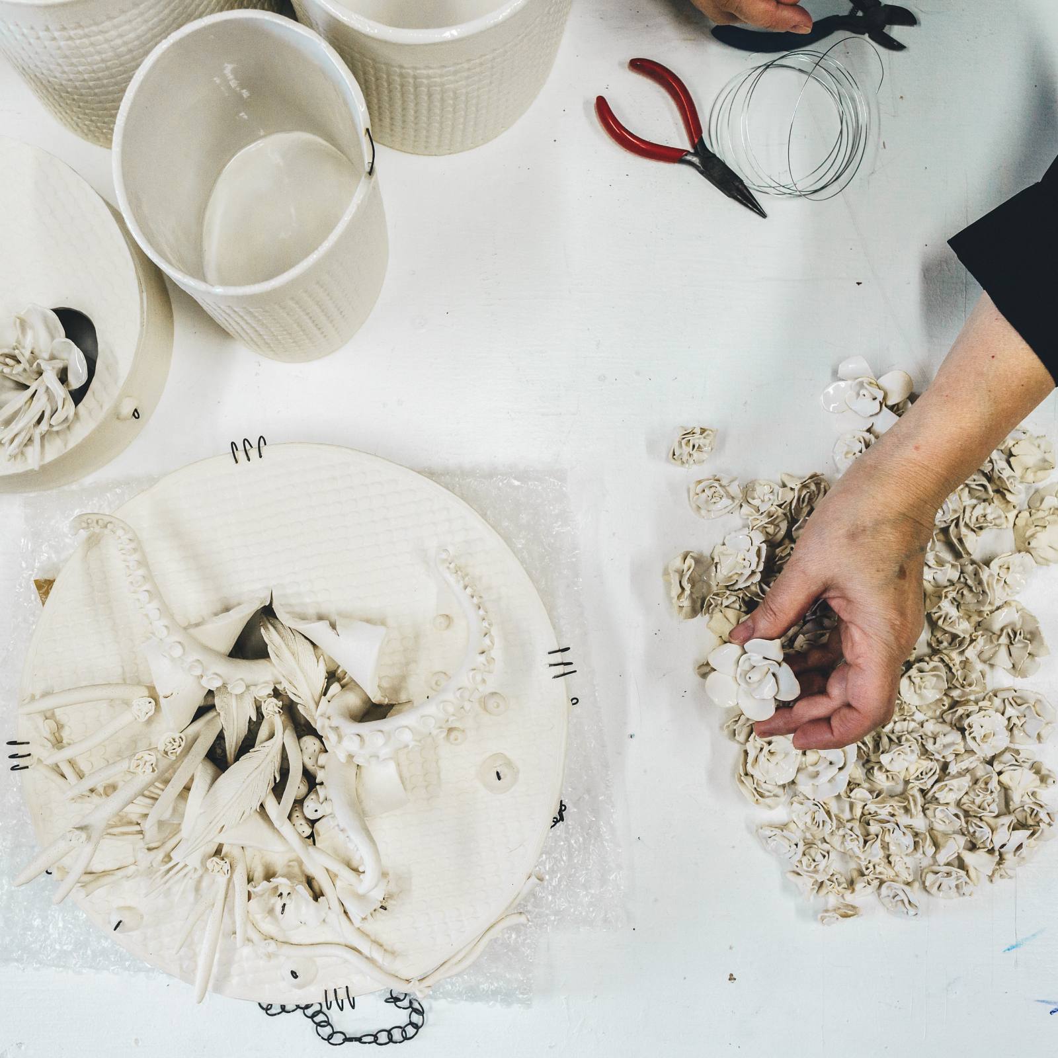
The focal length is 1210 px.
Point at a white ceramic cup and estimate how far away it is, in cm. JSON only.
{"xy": [262, 198], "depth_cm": 71.4}
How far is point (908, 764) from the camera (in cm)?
72.4
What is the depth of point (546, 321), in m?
0.755
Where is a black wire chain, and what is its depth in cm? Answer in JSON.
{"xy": [363, 1038], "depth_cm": 74.7}
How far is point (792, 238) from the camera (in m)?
0.763
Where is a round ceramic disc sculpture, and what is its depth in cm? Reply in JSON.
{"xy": [295, 728], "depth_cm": 67.9}
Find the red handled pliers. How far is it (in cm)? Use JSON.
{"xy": [693, 131], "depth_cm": 75.5}
